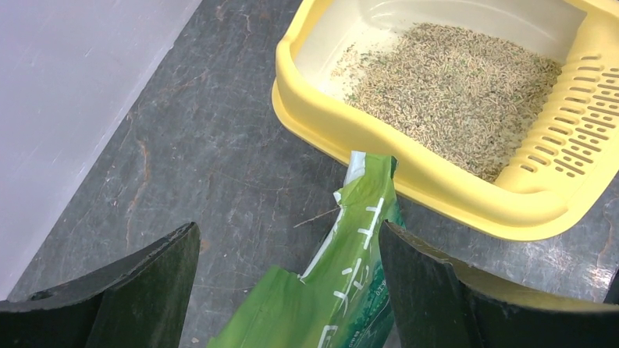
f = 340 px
side offset the litter box located at column 546, row 189 (cm; positive means right)	23.3
gripper advance to level with the litter box located at column 546, row 189 (cm)	11.2
